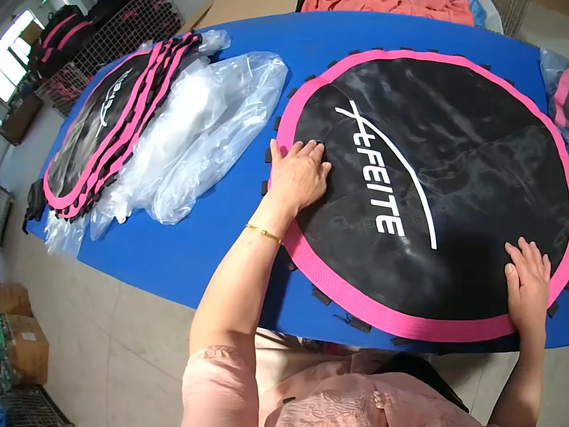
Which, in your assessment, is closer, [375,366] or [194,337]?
[194,337]

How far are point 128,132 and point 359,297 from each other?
649 mm

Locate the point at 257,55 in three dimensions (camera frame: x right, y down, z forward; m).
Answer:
(-0.089, -0.438, 0.641)

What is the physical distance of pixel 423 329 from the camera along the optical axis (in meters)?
0.350

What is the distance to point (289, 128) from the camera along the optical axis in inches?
21.60

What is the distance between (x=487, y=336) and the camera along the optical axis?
30.7 cm

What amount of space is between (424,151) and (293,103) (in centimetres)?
29.7

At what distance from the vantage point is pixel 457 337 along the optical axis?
0.326 metres

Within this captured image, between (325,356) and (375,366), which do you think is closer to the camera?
(375,366)

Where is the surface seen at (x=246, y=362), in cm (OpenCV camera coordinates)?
(-5.6, 19.2, 30.5)

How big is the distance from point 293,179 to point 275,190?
1.28 inches

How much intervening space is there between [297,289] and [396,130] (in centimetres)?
36.8

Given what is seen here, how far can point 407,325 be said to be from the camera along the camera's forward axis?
0.359 metres

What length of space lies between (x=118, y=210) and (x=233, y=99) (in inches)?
15.78

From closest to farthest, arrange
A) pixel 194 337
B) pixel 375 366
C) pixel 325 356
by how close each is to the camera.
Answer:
pixel 194 337, pixel 375 366, pixel 325 356

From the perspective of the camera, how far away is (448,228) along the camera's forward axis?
39.0cm

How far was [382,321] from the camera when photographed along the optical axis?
373mm

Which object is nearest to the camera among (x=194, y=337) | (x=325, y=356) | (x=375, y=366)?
(x=194, y=337)

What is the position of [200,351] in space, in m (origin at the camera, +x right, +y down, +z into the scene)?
(-0.110, 0.170, 0.289)

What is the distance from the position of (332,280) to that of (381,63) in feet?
1.802

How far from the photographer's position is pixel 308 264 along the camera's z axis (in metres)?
0.431

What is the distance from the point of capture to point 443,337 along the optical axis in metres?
0.335
